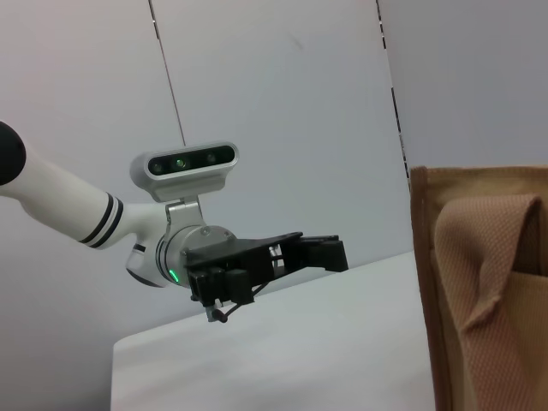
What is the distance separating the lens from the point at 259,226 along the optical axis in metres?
0.922

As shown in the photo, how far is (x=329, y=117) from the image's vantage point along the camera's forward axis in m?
0.936

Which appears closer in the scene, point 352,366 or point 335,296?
point 352,366

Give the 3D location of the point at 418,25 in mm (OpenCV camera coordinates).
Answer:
(232, -305, 878)

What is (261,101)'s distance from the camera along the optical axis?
89.8 cm

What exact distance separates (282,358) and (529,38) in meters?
0.541

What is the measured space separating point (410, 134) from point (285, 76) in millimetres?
258

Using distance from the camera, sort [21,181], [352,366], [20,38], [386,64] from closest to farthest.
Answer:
[21,181], [352,366], [20,38], [386,64]

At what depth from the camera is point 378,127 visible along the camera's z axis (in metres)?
0.964

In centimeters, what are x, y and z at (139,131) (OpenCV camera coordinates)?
(-22.8, -12.3, 84.9)

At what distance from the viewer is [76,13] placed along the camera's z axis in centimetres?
80.8

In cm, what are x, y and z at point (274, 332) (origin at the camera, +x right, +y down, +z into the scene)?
(-0.8, 18.1, 74.6)

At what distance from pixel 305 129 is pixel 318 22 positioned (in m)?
0.186

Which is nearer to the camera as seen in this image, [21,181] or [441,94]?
[21,181]

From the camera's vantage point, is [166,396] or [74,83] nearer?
[166,396]

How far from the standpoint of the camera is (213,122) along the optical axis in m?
0.880

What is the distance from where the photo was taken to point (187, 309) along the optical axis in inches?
34.73

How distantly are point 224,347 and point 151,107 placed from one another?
0.401 m

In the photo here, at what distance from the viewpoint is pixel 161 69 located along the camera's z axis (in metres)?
0.848

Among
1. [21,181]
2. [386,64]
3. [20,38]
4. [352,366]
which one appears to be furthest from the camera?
[386,64]

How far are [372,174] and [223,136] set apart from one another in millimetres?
289

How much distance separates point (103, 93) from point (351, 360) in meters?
0.556

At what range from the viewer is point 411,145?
0.972m
